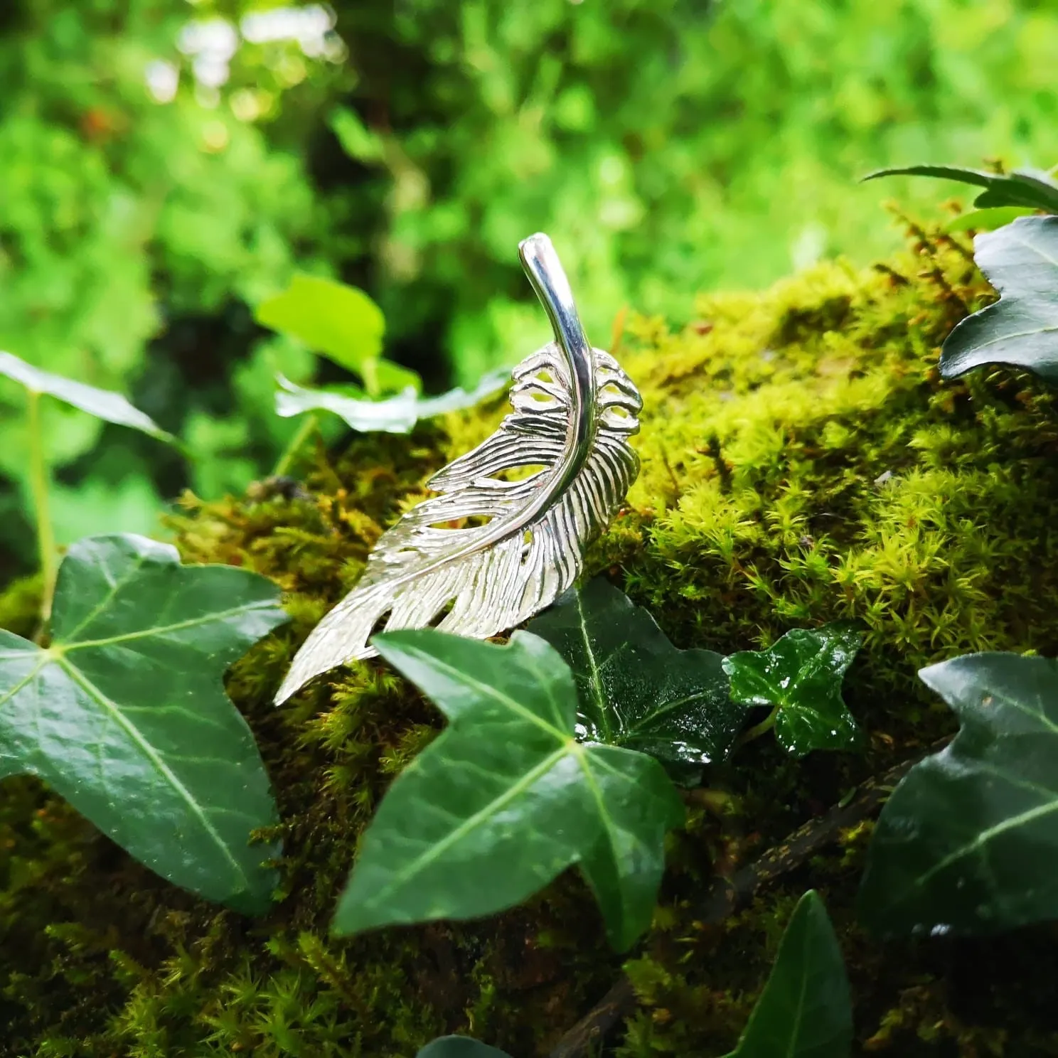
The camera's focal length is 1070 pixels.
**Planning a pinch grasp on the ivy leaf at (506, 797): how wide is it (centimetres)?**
3.1

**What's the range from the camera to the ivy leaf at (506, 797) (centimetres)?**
11.6

